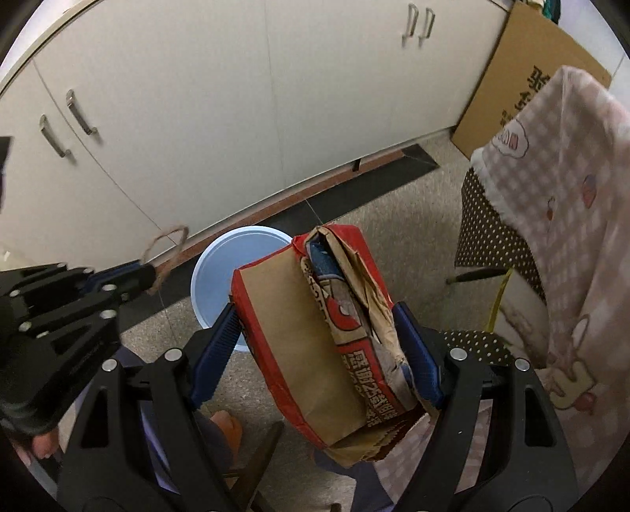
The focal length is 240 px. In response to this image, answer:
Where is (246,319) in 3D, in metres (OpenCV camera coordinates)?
(-0.031, 0.034, 0.100)

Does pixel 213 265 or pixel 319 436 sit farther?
pixel 213 265

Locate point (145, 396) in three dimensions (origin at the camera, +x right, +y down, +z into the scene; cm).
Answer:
(-5.8, 5.3, 5.5)

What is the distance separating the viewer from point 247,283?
0.105 metres

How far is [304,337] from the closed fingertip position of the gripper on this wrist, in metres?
0.034

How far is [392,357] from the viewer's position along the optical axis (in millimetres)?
87

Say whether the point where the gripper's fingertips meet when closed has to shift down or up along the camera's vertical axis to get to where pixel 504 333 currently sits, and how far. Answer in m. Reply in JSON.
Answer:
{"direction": "down", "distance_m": 0.070}

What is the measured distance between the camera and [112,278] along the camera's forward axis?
107mm

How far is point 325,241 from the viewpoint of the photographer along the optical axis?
10.0 cm

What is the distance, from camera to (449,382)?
0.200 ft

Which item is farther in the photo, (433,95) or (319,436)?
(433,95)

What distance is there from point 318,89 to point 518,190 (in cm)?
44.8

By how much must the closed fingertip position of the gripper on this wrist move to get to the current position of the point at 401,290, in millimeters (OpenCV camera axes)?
(256, 108, 569)

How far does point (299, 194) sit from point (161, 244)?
0.473 meters

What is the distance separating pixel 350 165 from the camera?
2.733 ft

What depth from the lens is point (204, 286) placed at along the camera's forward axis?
46.5 cm

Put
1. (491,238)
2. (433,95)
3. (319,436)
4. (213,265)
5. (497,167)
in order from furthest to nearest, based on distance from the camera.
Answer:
1. (433,95)
2. (213,265)
3. (491,238)
4. (497,167)
5. (319,436)

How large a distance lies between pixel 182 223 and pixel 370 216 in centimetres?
58.7

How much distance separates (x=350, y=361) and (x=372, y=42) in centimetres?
59.6

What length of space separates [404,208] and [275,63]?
0.637 meters

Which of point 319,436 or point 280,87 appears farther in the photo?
point 280,87

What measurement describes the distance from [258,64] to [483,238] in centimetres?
48.7

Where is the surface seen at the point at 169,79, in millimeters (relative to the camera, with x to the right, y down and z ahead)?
(-241, -267, 275)

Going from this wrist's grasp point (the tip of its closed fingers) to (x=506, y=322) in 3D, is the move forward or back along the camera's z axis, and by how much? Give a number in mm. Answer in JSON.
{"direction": "forward", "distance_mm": 82}

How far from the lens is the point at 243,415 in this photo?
53.5cm

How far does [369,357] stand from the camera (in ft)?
0.280

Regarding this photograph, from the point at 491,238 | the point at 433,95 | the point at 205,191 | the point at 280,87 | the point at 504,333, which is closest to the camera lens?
the point at 504,333
